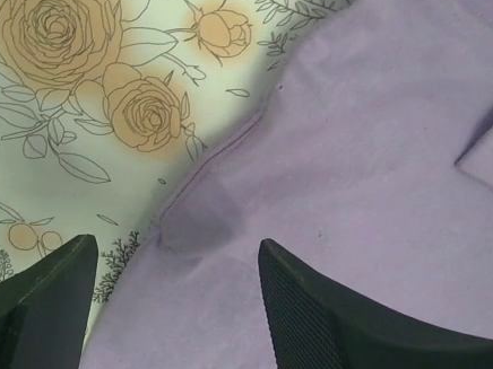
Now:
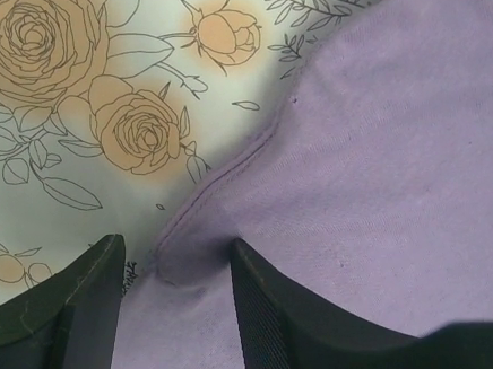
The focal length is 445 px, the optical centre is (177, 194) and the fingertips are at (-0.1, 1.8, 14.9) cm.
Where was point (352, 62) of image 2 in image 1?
[328, 56]
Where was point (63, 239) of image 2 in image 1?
[74, 210]
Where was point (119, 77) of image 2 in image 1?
[130, 65]
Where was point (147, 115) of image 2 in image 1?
[153, 99]
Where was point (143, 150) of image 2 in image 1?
[148, 130]
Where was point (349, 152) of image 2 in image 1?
[326, 134]
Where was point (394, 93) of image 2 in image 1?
[362, 83]
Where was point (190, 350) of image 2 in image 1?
[184, 314]
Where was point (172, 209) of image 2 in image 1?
[173, 183]
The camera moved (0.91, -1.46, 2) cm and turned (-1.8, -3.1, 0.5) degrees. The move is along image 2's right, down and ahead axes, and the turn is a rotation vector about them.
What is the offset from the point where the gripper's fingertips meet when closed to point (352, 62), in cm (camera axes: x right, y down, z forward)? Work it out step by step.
In image 1: (328, 56)
Lens distortion: small
Corrected for the turn = (328, 56) rotated by (1.8, 3.1, -0.5) degrees = (356, 36)
Disparity in y = 36 - 62 = -26 px
Pixels from centre = 36 - 194 = -158 px
Depth = (focal length * move down - pixels from centre * move ahead) / disparity = (445 * (-1.46) - (-158) * 2) / (-26) = (-649.7 - (-316)) / (-26) = -333.7 / (-26) = 12.8 cm
Right of the camera = (x - centre x) * depth / focal length = (352 - 177) * 12.8 / 445 = 5.0 cm
Down from the camera = (y - centre y) * depth / focal length = (62 - 194) * 12.8 / 445 = -3.8 cm
Offset = (right, down, depth) - fingertips = (5.0, -3.8, 12.8) - (-0.1, 1.8, 14.9) = (5.1, -5.6, -2.1) cm
If I closed now, would that point be between the fingertips? no
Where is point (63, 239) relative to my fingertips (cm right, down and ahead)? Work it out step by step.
In image 1: (74, 210)
Lens distortion: small
Corrected for the turn = (74, 210) rotated by (1.8, 3.1, -0.5) degrees = (99, 197)
Disparity in y = 197 - 239 = -42 px
Pixels from centre = 197 - 194 = 3 px
Depth = (focal length * move down - pixels from centre * move ahead) / disparity = (445 * (-1.46) - 3 * 2) / (-42) = (-649.7 - 6) / (-42) = -655.7 / (-42) = 15.6 cm
Right of the camera = (x - centre x) * depth / focal length = (63 - 177) * 15.6 / 445 = -4.0 cm
Down from the camera = (y - centre y) * depth / focal length = (239 - 194) * 15.6 / 445 = 1.6 cm
Offset = (right, down, depth) - fingertips = (-4.0, 1.6, 15.6) - (-0.1, 1.8, 14.9) = (-3.9, -0.2, 0.7) cm
If I closed now, would that point be between the fingertips? maybe
